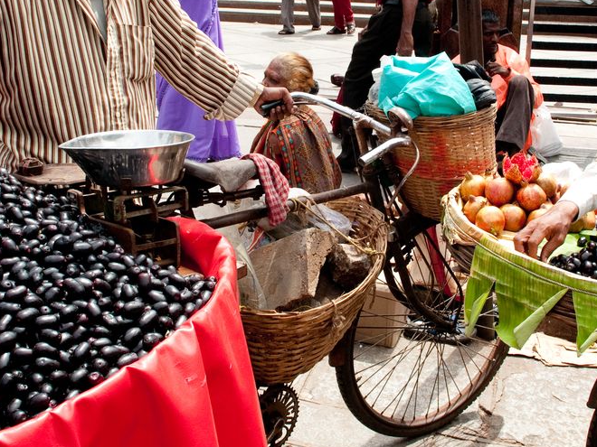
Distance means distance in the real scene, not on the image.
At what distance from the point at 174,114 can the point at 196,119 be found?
0.45 ft

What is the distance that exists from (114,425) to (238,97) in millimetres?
1462

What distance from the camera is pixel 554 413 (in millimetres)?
3518

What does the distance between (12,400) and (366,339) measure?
8.46ft

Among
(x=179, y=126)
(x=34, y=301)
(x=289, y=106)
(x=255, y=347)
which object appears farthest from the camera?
(x=179, y=126)

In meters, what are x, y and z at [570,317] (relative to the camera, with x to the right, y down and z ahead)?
(0.65, 0.22, 2.10)

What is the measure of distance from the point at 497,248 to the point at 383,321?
5.59ft

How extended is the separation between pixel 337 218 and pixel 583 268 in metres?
0.81

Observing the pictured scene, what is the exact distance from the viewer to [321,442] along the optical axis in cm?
335

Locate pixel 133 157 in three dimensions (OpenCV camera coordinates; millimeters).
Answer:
(-349, -142, 1912)

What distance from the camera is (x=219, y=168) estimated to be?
233 cm

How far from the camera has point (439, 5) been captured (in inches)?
261

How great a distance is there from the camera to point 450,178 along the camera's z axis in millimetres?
2901

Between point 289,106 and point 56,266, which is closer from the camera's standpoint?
point 56,266

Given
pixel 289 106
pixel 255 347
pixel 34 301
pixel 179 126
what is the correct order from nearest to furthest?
1. pixel 34 301
2. pixel 255 347
3. pixel 289 106
4. pixel 179 126

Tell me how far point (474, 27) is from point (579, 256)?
6.48 feet

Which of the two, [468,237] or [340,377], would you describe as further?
[340,377]

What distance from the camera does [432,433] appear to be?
342cm

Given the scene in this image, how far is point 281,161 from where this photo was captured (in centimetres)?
382

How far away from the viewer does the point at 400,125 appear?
2.83m

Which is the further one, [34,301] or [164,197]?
[164,197]

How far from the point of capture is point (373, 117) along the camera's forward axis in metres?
3.05

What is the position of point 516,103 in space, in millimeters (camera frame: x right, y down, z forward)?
(1286, -707, 5135)
